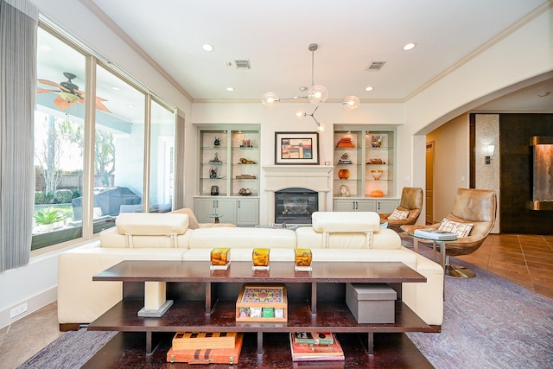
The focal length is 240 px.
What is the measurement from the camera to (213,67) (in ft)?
13.4

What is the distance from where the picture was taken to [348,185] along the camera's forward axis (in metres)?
6.14

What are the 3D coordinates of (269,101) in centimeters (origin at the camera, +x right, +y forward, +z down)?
(-10, 315, -108)

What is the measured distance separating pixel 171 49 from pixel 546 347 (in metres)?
4.99

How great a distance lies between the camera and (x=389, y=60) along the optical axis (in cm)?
378

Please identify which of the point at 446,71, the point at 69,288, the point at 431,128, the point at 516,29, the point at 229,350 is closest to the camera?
the point at 229,350

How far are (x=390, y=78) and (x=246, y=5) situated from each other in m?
3.02

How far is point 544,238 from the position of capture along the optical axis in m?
5.19

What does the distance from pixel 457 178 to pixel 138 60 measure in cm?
697

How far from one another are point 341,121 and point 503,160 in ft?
12.3

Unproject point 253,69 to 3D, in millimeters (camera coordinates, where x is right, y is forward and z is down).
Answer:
(-389, 4113, -1951)

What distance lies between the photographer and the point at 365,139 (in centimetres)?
591

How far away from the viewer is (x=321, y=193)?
558 centimetres

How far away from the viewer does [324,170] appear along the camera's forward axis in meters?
5.55

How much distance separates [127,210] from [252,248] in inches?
111

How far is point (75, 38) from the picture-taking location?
99.0 inches

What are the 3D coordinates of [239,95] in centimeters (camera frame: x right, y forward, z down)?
(-81, 535, -197)

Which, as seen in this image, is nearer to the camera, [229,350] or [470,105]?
[229,350]

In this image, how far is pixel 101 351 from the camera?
1.28 m

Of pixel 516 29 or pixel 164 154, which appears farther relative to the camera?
pixel 164 154

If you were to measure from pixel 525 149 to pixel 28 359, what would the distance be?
8478 mm

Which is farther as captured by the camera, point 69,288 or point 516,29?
point 516,29

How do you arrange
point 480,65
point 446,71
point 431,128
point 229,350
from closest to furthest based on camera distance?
point 229,350, point 480,65, point 446,71, point 431,128
